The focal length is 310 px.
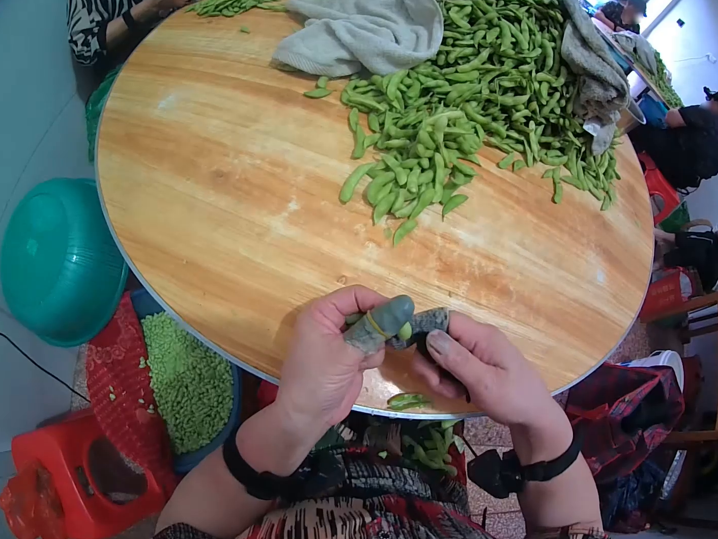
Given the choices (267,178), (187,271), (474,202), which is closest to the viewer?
(187,271)

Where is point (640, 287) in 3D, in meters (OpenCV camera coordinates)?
(0.494, 0.024, 0.381)

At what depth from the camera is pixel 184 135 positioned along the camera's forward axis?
0.322 metres

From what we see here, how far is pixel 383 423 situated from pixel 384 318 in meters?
0.380

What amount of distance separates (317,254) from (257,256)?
0.197 ft

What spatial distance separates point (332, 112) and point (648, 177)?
5.851 feet

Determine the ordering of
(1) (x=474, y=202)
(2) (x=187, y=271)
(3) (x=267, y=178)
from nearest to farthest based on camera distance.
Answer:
1. (2) (x=187, y=271)
2. (3) (x=267, y=178)
3. (1) (x=474, y=202)

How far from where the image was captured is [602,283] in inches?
14.28

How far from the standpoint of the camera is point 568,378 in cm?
31.5

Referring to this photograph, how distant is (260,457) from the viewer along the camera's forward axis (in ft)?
0.651

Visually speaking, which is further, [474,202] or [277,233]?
[474,202]

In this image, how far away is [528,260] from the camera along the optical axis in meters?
0.349

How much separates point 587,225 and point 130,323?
950 millimetres

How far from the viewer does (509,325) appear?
0.317m

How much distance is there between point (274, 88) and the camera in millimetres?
366

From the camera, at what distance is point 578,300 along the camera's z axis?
0.347 m

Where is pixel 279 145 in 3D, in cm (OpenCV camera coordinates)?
(-9.4, -14.5, 34.0)

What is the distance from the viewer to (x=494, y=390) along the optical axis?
18.6 centimetres

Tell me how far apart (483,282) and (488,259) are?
0.031 meters

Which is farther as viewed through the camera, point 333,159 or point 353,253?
point 333,159

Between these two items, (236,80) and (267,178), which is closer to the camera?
(267,178)

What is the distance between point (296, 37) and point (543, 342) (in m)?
0.521

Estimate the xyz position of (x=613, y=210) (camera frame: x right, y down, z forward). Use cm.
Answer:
(45.7, -11.5, 41.9)
